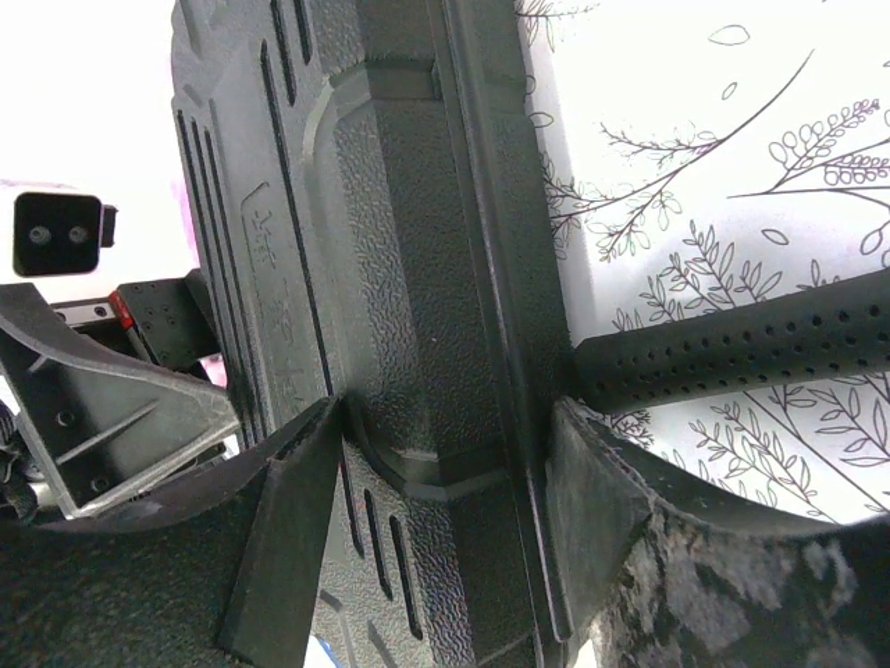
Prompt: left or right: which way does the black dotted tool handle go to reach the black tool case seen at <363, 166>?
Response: left

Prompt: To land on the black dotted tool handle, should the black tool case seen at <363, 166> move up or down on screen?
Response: down

